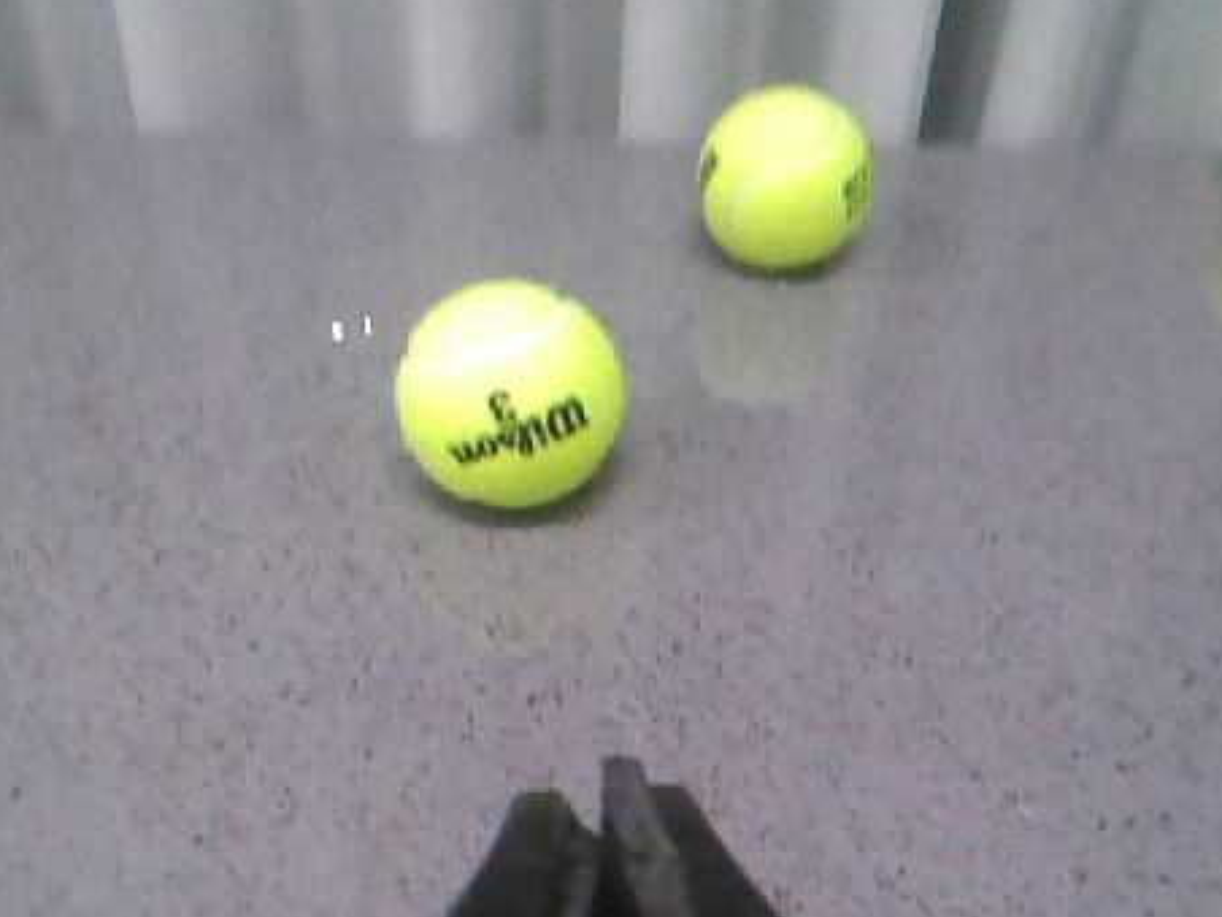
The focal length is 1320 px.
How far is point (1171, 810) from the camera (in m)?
0.326
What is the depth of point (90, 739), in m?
0.343
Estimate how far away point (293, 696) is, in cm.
35.4
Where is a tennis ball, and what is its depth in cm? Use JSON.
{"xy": [512, 371], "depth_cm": 37.7}
